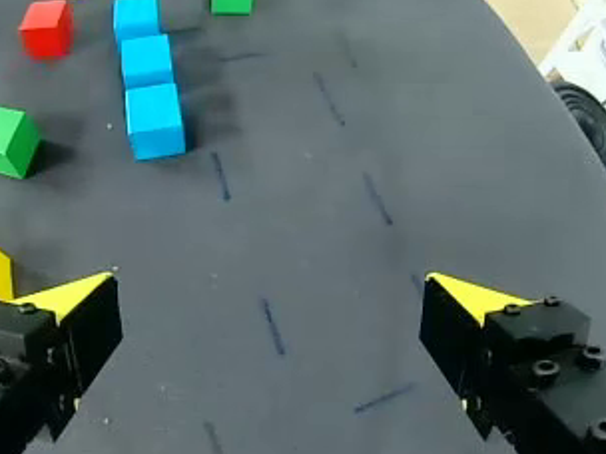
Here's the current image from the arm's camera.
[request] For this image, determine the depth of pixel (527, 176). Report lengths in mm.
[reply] 272
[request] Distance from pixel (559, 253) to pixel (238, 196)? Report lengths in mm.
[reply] 216
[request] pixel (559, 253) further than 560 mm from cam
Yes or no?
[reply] no
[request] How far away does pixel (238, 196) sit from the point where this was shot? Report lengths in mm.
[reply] 233
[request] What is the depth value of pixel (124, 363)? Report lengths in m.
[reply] 0.19
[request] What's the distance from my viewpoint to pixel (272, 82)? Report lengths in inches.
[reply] 11
